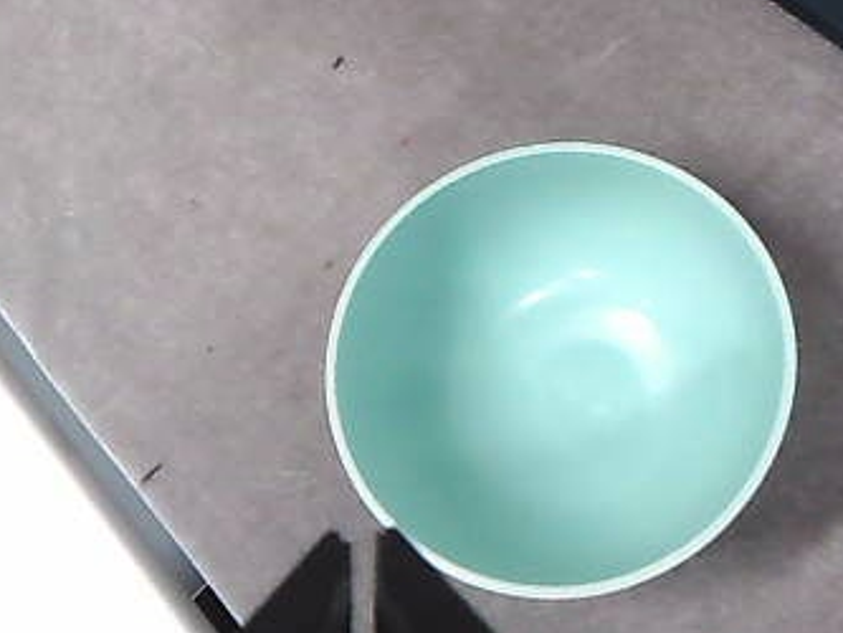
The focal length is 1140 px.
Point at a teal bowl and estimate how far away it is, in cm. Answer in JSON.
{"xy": [558, 365], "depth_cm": 34.5}
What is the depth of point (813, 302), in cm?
32.8
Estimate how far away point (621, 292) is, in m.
0.340
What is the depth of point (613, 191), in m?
0.322
